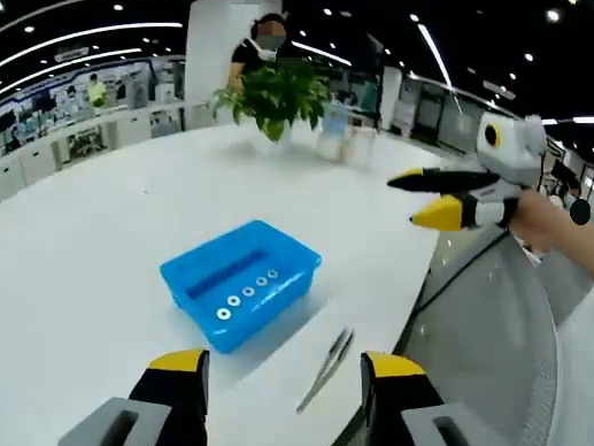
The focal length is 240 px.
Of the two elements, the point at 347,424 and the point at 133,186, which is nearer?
the point at 347,424

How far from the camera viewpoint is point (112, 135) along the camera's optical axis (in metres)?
2.026

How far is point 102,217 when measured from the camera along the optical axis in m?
0.394

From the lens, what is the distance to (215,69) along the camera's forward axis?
2.435 m

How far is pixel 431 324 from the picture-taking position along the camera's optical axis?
0.284 m

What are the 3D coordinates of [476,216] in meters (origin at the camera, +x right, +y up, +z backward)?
(0.164, 0.008, -0.178)

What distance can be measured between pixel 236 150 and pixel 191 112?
283.2 centimetres

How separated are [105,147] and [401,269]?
483.9cm

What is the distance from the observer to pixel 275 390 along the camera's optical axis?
0.199 metres

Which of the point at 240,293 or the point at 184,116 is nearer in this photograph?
the point at 240,293

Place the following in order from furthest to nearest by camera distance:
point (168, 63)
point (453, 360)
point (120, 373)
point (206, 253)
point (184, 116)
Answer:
point (168, 63)
point (184, 116)
point (206, 253)
point (453, 360)
point (120, 373)

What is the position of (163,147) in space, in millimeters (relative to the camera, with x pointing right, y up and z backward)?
(-524, 305, -825)

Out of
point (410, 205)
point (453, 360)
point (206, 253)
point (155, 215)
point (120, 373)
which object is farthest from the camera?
point (410, 205)

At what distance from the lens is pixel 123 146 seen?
198.7 cm

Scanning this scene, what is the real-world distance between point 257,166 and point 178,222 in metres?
0.351

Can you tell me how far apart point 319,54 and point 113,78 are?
14.986ft

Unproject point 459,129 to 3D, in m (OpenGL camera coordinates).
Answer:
(3.713, 2.184, -4.358)

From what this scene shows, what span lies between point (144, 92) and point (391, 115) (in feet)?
17.501

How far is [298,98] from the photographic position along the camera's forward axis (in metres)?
0.660

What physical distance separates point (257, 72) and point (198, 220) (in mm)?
533

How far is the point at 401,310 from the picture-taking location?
0.999 ft

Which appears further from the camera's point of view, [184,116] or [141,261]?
[184,116]

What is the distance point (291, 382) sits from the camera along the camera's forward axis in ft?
0.683
